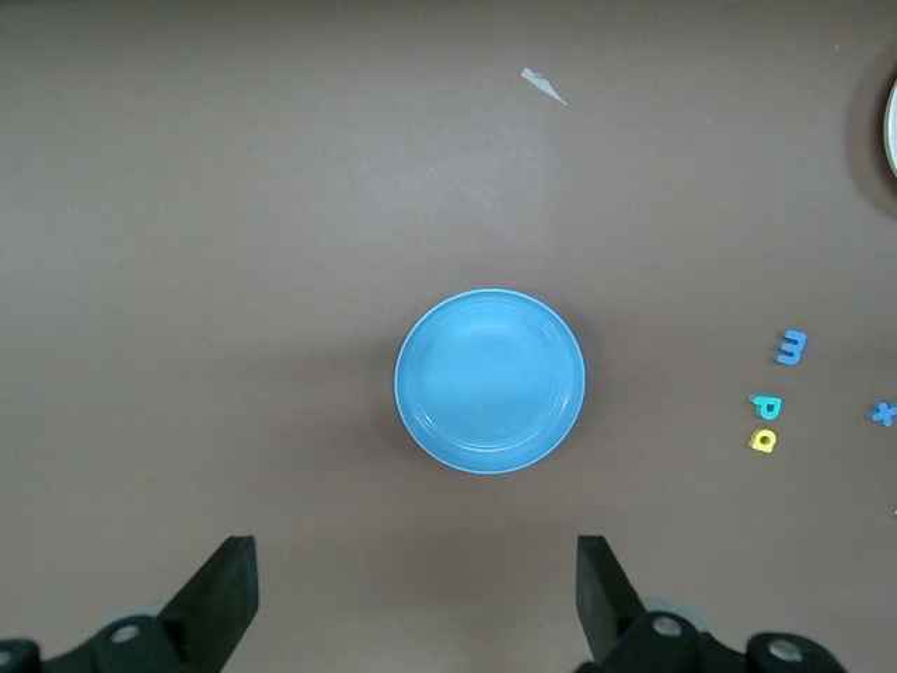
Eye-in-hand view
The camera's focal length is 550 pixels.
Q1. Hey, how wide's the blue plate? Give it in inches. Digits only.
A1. 7.7

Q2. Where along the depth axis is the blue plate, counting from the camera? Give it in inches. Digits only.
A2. 22.7

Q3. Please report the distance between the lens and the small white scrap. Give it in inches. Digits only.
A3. 21.0

